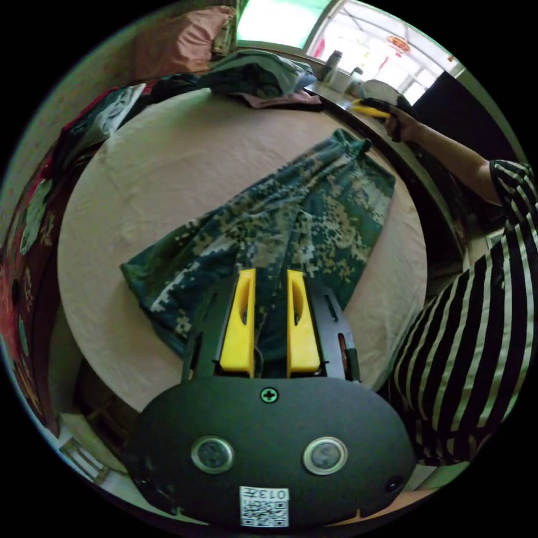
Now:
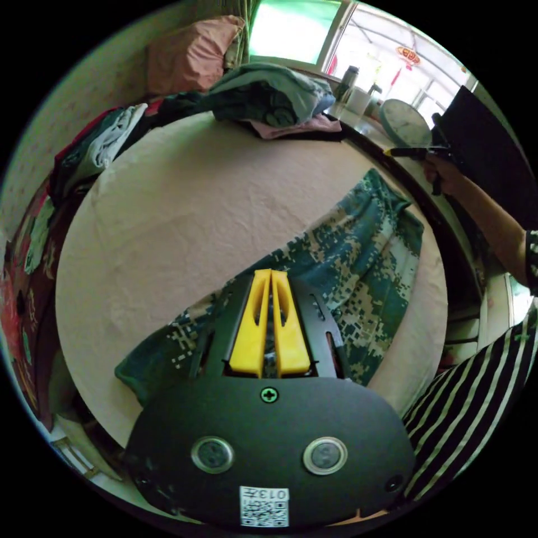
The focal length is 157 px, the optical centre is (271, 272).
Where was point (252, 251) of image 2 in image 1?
[248, 176]
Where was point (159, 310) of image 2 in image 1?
[171, 218]
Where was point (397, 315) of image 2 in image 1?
[373, 233]
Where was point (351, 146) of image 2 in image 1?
[329, 116]
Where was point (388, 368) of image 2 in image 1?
[373, 279]
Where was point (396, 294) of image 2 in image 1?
[370, 218]
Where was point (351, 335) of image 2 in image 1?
[334, 238]
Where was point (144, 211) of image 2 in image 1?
[156, 156]
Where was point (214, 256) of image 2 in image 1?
[219, 178]
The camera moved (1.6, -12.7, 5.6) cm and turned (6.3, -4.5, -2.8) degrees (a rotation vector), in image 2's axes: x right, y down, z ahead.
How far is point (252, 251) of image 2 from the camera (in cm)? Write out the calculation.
Same point in image 1: (248, 176)
Lens distortion: too large to triangulate
Estimated depth: about 23.8 cm
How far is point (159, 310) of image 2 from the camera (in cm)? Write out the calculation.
Same point in image 1: (171, 218)
Lens distortion: too large to triangulate
Estimated depth: about 18.7 cm
